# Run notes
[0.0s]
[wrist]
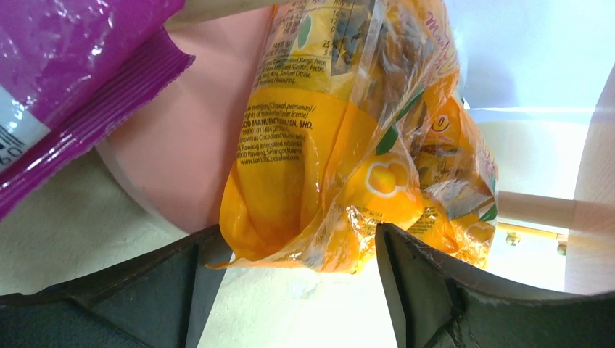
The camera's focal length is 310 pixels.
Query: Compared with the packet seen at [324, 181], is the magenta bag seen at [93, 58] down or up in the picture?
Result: Up.
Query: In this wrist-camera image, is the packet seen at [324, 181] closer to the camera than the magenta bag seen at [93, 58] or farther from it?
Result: Farther.
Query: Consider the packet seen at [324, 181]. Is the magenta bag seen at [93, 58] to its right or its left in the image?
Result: Left.
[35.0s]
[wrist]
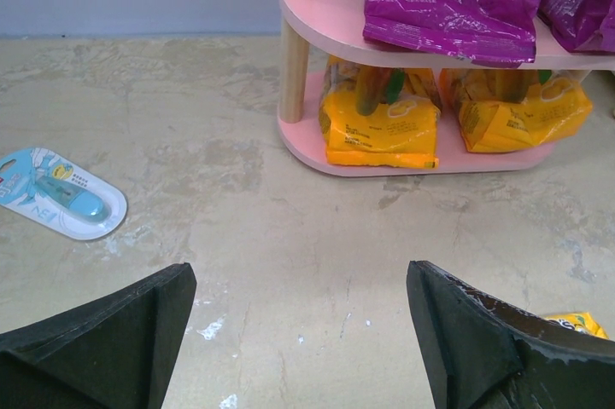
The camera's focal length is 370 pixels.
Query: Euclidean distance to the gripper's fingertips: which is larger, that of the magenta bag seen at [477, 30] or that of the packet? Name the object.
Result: The packet.
